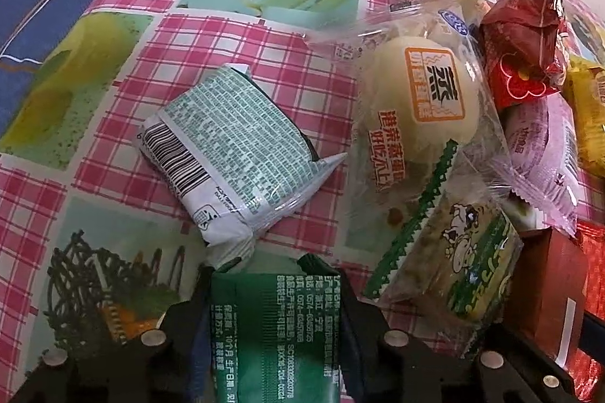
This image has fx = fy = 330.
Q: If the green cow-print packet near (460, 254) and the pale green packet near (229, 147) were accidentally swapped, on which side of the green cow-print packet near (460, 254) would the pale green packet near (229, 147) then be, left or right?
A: Right.
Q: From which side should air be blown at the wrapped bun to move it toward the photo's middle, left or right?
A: Right.
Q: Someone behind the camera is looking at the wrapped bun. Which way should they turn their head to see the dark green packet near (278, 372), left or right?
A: Left.
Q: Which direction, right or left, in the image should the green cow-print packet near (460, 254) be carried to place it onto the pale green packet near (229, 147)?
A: Left.
